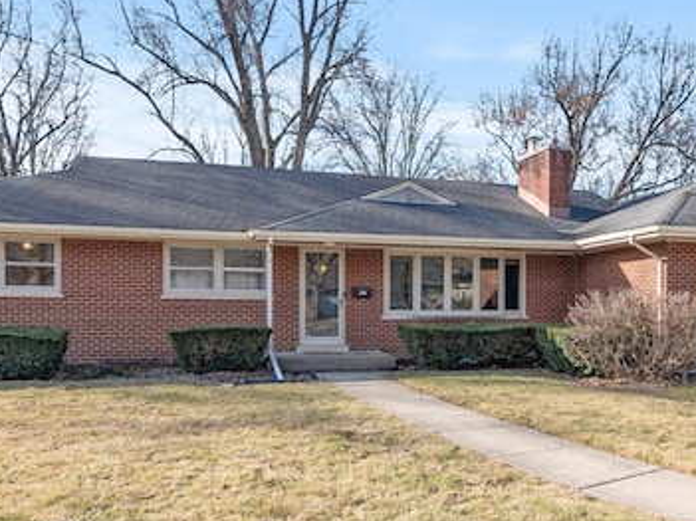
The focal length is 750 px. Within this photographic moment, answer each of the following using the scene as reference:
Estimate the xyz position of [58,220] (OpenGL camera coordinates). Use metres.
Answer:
(-5.08, 0.75, -13.99)

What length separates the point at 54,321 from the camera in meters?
14.6

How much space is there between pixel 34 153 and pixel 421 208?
1932 centimetres

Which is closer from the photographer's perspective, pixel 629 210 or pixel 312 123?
pixel 629 210

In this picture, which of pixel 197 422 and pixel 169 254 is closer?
pixel 197 422

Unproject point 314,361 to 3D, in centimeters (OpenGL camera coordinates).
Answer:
(-57, -179, -1396)

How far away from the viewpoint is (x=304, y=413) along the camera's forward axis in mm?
8812

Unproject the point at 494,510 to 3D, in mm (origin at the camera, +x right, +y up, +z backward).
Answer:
(976, -1631, -5076)

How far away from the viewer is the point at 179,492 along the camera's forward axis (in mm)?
5679

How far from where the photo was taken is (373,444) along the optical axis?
7.12 meters

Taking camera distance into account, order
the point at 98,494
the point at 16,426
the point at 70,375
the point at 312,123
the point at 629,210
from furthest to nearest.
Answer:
the point at 312,123 > the point at 629,210 > the point at 70,375 > the point at 16,426 > the point at 98,494

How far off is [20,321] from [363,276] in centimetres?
625

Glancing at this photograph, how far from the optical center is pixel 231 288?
1530cm

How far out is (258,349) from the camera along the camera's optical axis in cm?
1303

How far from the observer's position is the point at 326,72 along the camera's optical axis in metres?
26.0

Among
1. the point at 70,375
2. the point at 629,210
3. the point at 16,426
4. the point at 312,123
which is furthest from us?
the point at 312,123

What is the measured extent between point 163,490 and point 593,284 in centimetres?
1177

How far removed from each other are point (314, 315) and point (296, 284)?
728mm

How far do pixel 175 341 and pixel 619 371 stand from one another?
23.4 ft

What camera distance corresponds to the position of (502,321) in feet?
49.7

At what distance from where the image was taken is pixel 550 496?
536 cm

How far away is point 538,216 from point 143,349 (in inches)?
360
